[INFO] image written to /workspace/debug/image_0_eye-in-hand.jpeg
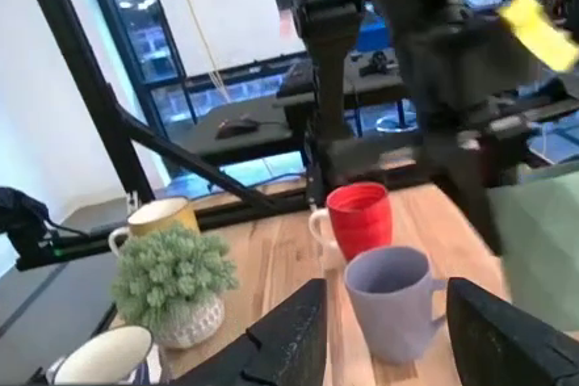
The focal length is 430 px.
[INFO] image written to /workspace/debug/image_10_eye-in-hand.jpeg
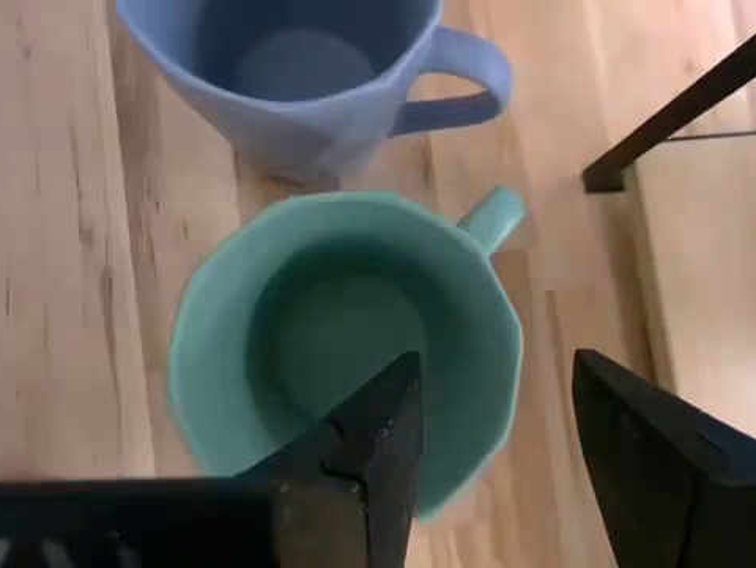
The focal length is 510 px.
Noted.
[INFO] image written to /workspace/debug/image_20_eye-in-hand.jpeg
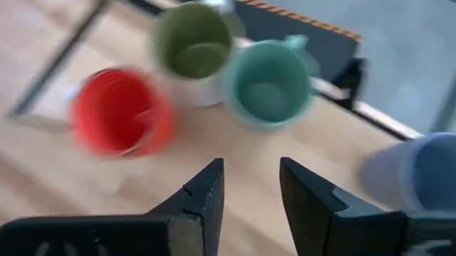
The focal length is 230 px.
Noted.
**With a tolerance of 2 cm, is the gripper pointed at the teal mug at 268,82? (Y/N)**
N

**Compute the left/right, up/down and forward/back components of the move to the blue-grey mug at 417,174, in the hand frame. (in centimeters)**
Right 22.8 cm, down 10.4 cm and forward 16.0 cm

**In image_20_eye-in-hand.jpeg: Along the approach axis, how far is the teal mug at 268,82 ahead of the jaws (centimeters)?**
21.6 cm

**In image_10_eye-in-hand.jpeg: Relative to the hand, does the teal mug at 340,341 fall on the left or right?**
Left

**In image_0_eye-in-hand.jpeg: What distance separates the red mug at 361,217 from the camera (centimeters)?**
55.1 cm

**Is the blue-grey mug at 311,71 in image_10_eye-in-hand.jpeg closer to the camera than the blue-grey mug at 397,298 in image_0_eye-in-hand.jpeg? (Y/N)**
Y

